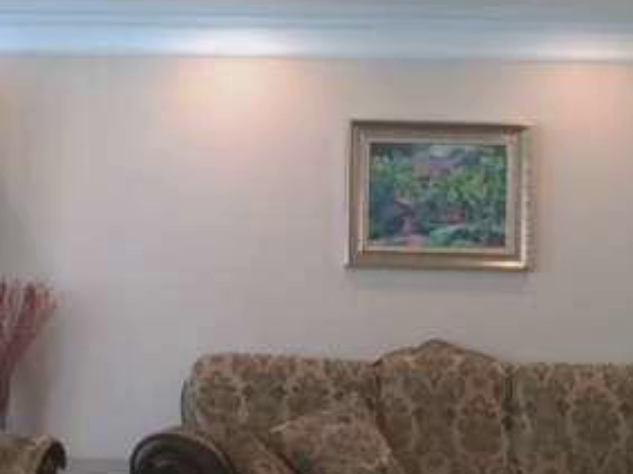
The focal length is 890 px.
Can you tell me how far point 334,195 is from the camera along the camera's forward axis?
12.749 feet

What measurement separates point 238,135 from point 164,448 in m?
1.617

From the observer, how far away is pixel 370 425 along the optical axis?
130.92 inches

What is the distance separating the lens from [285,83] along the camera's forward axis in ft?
13.029

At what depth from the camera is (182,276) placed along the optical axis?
378.2cm

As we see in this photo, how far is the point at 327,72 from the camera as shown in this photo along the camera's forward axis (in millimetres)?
3993

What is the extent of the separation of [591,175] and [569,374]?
3.102 feet

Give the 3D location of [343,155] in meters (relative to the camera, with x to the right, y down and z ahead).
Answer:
(0.110, -0.349, 3.922)

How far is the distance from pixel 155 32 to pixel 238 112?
521mm

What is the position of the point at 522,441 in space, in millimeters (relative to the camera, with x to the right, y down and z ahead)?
(793, 796, 3414)

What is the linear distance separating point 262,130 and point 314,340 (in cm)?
95.0

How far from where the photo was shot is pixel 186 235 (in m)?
3.816

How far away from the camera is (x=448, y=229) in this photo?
387.9 cm

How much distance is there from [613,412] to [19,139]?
8.956ft

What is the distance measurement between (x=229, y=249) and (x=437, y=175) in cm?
95.7

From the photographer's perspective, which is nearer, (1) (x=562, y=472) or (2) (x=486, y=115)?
(1) (x=562, y=472)

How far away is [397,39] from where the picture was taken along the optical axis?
4027 millimetres

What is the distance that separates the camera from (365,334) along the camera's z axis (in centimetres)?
377.8

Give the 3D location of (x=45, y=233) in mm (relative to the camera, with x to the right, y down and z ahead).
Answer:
(-1181, -13, 3784)
